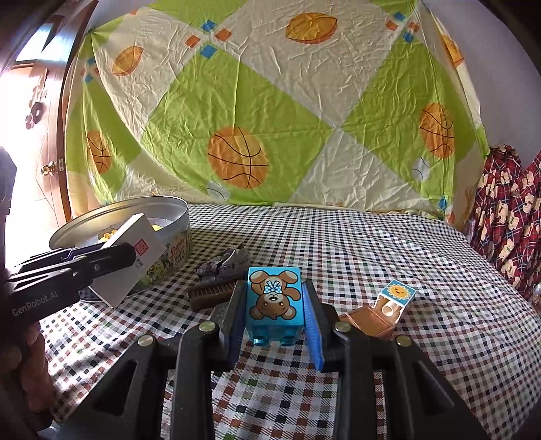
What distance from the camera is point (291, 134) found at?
45.4 centimetres

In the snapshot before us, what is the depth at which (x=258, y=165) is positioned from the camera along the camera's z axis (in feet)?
1.611

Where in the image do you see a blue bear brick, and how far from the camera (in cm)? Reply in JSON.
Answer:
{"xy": [275, 300], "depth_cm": 10.9}

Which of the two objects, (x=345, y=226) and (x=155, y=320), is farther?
(x=345, y=226)

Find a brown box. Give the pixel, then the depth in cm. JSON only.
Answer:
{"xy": [367, 320], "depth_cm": 16.5}

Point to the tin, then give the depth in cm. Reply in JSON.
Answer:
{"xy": [176, 240], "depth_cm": 25.6}

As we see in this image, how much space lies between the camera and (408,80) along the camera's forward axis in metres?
0.350

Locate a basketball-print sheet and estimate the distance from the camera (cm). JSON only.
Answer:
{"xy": [271, 118], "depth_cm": 44.2}

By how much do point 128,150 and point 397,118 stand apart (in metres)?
0.782

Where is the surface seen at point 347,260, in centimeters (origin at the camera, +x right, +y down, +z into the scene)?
(11.2, 4.1, 29.6)

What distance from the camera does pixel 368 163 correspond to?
1.512ft

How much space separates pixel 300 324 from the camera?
9.8cm

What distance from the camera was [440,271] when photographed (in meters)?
0.253

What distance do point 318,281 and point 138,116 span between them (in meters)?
0.635

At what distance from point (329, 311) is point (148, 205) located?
438mm

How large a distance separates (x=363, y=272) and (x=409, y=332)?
11.7cm

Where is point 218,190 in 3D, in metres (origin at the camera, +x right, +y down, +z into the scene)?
(-0.149, -0.115, 0.545)

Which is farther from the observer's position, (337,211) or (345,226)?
(337,211)

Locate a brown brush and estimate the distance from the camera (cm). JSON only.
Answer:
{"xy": [210, 294], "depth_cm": 20.1}

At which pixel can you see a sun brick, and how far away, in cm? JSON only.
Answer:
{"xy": [397, 294], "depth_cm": 17.2}

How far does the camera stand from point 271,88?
16.15 inches

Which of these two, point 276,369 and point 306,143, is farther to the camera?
point 306,143

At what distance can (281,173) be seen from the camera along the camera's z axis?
1.632 ft
